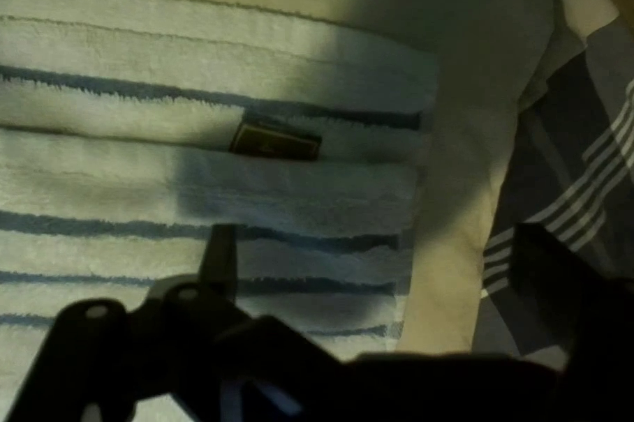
To grasp the small dark tag, what opening width is needed?
Answer: Width-wise, the small dark tag comes in at 1.4 centimeters.
How long is it, the small dark tag?
Answer: The object referred to as the small dark tag is roughly 3.3 centimeters long.
how far away is the white towel at (40, 105) from the small dark tag at (267, 138)
Answer: The Euclidean distance from the small dark tag at (267, 138) to the white towel at (40, 105) measures 8.7 centimeters.
